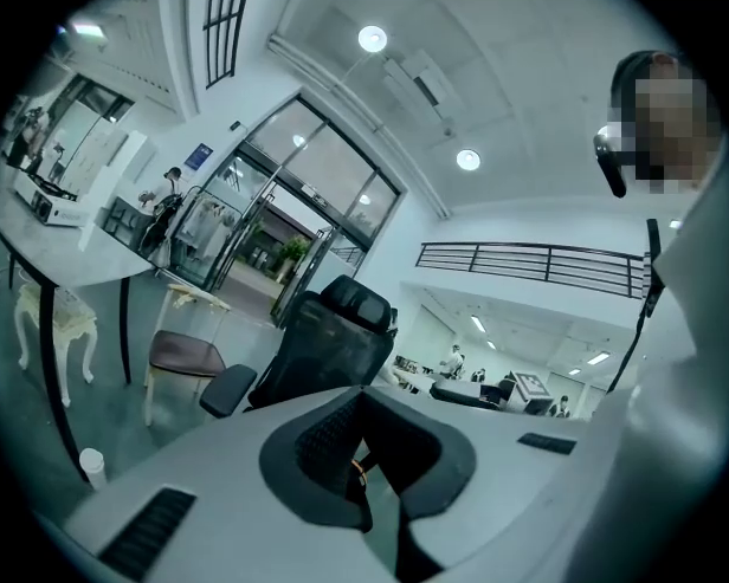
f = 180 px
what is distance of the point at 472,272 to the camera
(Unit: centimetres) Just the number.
341.9
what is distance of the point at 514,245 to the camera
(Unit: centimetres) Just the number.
298.8
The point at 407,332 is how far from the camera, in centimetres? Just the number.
515.7
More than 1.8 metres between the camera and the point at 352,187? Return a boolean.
true
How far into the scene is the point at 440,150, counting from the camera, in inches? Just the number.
143.5
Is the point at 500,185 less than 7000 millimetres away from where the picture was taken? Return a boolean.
true
